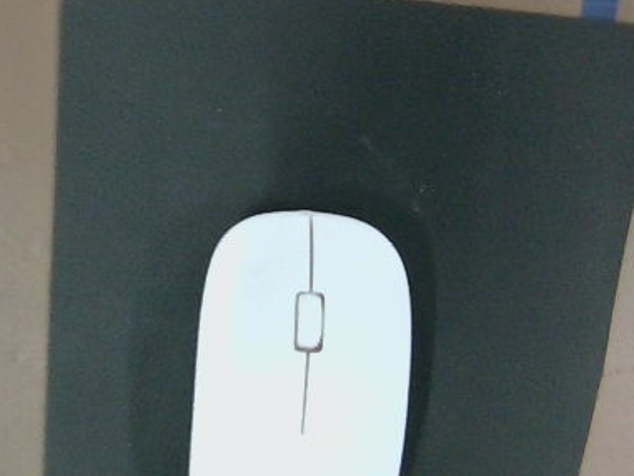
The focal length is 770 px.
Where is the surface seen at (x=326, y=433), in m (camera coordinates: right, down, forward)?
(0.003, 0.052, 0.208)

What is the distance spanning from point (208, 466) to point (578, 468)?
12.0 centimetres

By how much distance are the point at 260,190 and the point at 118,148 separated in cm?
4.1

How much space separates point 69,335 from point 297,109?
9.1 centimetres

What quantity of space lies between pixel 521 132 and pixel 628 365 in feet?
0.266

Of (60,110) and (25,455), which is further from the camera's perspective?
(25,455)

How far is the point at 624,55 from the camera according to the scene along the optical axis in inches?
8.80

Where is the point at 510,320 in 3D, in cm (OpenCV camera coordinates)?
(5.7, 2.4, 23.7)

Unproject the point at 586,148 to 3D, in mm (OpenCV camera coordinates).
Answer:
(76, -25, 228)

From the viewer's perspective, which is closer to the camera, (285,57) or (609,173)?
(285,57)

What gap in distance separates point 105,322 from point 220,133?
6.3 centimetres

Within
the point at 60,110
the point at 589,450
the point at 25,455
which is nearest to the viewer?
the point at 60,110

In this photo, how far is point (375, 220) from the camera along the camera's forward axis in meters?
0.223

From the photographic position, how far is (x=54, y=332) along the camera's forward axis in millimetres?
215

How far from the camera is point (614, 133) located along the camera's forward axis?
0.749 feet

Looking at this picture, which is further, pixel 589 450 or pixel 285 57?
pixel 589 450

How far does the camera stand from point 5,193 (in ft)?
0.670

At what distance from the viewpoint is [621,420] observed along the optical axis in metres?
0.251

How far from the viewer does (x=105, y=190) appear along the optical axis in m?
0.208

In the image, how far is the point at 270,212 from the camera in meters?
0.218

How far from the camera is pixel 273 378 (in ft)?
0.663

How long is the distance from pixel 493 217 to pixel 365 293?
0.048m

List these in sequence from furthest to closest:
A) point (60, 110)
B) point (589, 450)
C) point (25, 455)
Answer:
point (589, 450) → point (25, 455) → point (60, 110)
